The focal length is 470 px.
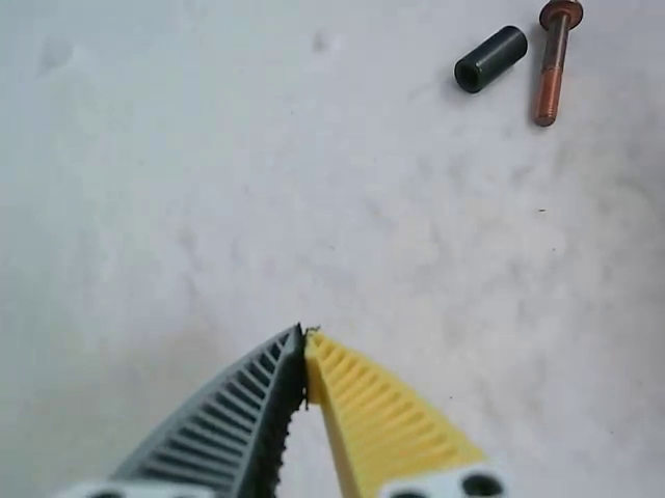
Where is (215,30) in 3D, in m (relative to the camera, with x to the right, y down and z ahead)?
(-0.065, -0.121, 0.257)

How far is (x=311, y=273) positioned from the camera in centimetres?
19.2

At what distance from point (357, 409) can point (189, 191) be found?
0.482ft

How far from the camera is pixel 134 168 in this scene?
220 mm

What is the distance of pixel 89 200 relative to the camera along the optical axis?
0.213m

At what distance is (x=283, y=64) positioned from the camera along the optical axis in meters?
0.243

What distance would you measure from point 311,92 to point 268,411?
0.177 meters

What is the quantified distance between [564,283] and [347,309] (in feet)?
0.283

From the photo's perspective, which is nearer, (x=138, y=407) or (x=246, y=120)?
(x=138, y=407)

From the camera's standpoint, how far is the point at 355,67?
0.239 m

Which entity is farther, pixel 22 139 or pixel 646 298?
pixel 22 139

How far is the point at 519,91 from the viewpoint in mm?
228

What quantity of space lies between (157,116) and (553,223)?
0.191 meters

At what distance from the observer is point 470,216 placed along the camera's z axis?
200 millimetres

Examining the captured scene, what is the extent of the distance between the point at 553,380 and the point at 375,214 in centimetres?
9.4

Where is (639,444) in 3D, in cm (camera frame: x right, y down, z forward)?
(10.5, 6.7, 16.1)

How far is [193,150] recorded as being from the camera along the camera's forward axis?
0.730 ft

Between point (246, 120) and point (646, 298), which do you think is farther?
point (246, 120)

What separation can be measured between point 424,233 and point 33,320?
163 millimetres

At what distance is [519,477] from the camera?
15.9 cm

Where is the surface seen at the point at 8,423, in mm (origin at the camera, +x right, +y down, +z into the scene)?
(-121, 64, 173)
